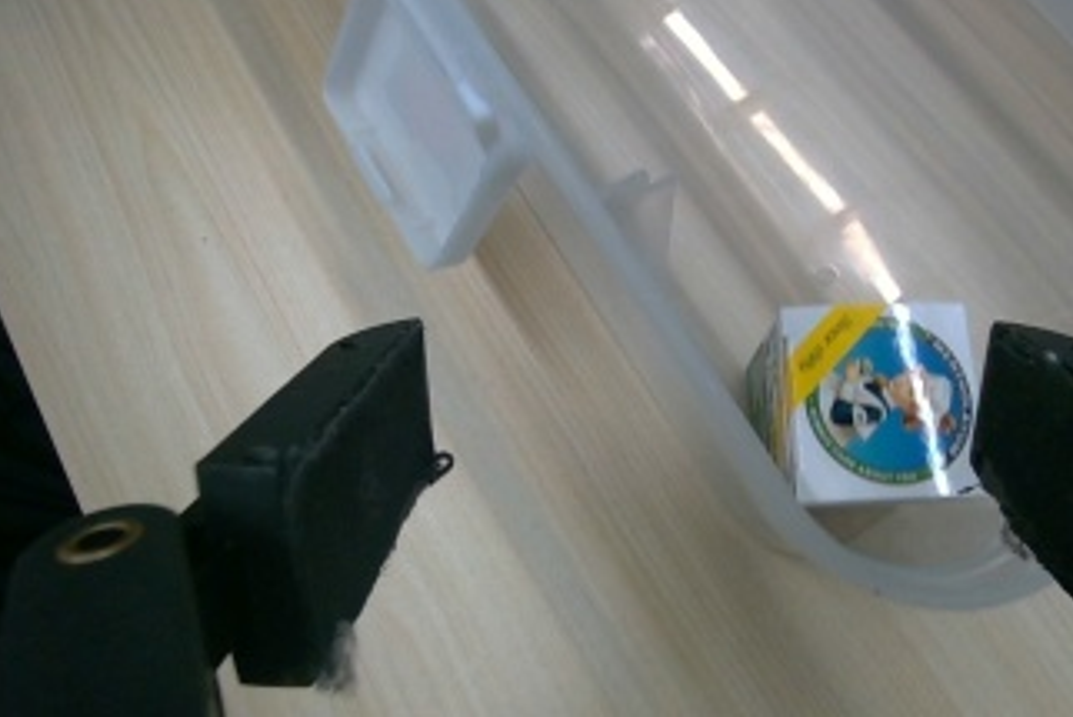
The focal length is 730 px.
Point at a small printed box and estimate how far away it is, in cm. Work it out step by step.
Pixel: (861, 381)
Endpoints: (856, 306), (869, 503)
Size in the image = √((869 - 856)² + (503 - 306)²) = 197 px
Physical size ≈ 4.5 cm
Depth = focal length · physical size / size in the image = 730 · 4.5 / 197 = 16.7 cm
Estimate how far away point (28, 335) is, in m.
0.238
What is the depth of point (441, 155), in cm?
17.7
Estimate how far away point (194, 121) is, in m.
0.263
